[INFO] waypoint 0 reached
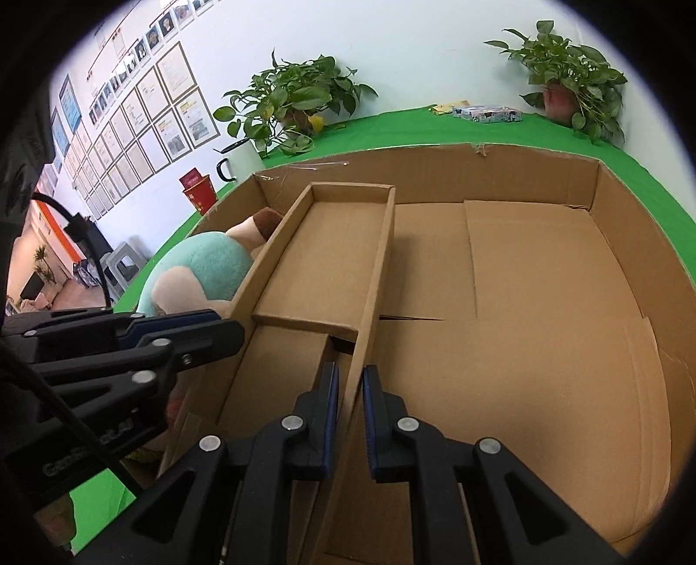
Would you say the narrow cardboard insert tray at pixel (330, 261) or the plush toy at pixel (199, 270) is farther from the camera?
narrow cardboard insert tray
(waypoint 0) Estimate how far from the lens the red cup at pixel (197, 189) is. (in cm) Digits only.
45.7
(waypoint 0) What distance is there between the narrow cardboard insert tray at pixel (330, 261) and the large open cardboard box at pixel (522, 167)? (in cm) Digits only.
23.1
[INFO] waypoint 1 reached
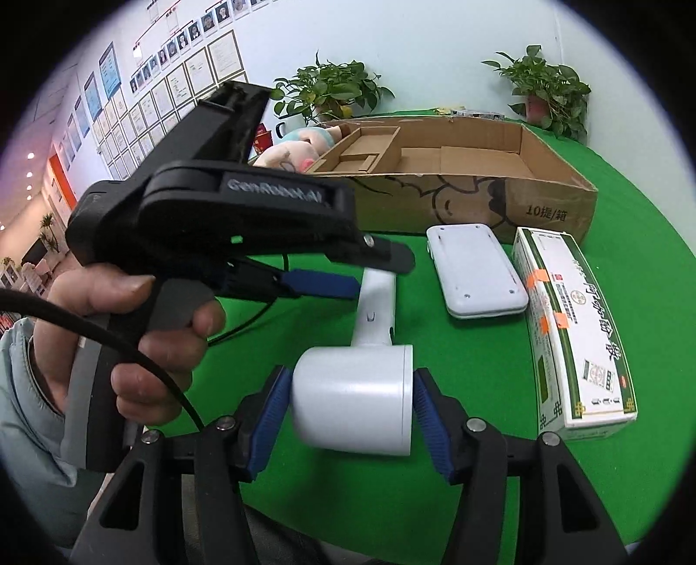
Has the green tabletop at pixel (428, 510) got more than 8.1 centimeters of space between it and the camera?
yes
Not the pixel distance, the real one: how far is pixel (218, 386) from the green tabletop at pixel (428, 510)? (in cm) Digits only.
16.8
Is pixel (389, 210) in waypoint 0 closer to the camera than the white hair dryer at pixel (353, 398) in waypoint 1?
no
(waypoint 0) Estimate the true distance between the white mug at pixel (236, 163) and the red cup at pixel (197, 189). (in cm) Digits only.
11.1
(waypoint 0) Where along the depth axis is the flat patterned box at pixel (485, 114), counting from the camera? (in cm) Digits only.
51.0
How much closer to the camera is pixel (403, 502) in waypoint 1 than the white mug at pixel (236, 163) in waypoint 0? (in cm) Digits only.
39.5
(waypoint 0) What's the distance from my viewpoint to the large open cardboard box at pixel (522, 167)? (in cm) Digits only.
21.4
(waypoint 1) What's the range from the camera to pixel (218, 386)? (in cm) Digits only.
18.1
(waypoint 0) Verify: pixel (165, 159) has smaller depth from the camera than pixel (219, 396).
no
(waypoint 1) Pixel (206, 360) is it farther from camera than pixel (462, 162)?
no
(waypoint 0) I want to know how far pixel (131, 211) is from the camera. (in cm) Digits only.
163.2
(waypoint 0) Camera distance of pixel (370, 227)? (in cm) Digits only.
19.3
